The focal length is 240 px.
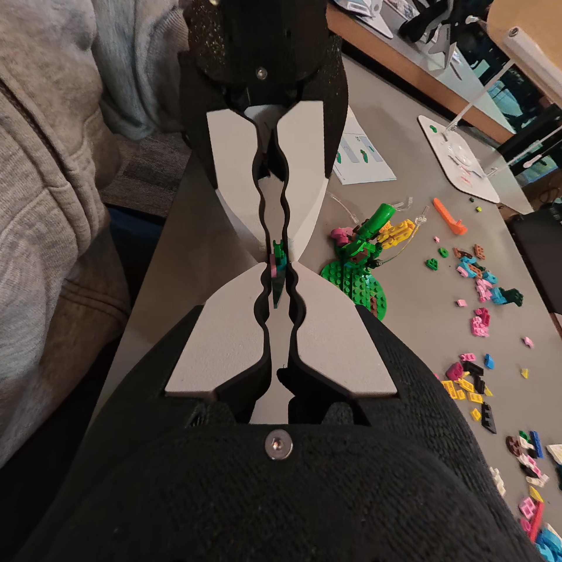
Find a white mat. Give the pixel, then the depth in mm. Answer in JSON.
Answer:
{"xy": [456, 158], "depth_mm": 499}

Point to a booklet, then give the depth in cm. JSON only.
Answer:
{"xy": [361, 161], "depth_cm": 35.5}

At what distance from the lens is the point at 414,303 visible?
0.885 ft

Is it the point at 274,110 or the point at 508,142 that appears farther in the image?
the point at 508,142

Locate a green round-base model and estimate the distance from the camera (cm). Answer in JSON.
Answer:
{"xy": [356, 282], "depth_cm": 23.1}

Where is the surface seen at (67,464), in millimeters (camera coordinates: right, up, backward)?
(-172, -149, -191)

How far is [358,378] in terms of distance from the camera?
0.067m

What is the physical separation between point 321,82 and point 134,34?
144 millimetres

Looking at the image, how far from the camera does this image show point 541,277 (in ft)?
1.569

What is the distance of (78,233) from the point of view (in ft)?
0.387

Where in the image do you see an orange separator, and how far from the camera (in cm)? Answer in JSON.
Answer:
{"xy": [450, 219], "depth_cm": 37.7}

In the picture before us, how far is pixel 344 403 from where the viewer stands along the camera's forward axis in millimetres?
61

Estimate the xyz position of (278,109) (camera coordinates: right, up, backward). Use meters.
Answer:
(-0.001, 0.105, -0.145)

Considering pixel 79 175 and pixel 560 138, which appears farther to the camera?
pixel 560 138

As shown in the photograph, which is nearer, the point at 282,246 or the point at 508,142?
the point at 282,246

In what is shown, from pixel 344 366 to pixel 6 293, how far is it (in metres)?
0.124

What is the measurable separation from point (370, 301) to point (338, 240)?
0.234ft

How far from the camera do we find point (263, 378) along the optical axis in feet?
0.238

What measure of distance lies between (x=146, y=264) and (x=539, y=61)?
0.664 m

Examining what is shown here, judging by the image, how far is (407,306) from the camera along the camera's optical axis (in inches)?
10.35

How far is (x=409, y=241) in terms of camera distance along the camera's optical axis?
317mm
